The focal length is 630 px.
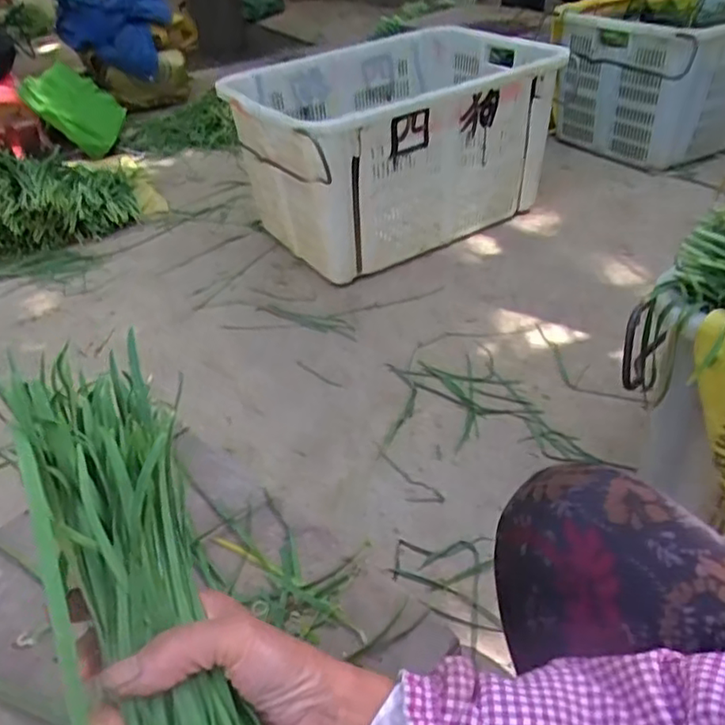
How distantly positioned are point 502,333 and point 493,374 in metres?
0.13

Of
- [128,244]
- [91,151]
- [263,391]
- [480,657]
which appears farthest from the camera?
[91,151]

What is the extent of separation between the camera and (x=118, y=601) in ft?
1.00

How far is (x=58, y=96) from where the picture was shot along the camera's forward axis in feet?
5.77

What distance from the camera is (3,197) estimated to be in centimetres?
141.3

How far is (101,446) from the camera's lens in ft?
1.10

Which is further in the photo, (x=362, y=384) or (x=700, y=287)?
(x=362, y=384)

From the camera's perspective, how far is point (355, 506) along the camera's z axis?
3.030ft

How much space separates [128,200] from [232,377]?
71.0 centimetres

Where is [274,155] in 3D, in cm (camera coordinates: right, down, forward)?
(-16.2, -38.1, 116.0)

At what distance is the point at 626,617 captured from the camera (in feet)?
1.13

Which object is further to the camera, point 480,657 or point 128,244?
point 128,244

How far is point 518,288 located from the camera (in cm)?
132.6

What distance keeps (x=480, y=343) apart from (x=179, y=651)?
3.224 ft

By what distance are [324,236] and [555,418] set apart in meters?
0.57

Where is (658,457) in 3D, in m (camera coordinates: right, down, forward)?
(0.338, 0.109, 0.720)

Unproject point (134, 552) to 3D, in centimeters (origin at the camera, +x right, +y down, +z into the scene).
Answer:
(-11.2, 9.3, 30.9)

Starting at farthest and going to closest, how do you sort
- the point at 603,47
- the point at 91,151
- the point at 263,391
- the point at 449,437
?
the point at 91,151, the point at 603,47, the point at 263,391, the point at 449,437

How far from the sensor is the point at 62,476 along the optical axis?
32.5 cm

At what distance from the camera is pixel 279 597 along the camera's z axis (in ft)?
1.84

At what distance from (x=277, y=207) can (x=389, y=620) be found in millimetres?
951

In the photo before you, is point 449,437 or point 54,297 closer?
point 449,437

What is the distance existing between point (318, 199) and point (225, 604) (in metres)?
0.94
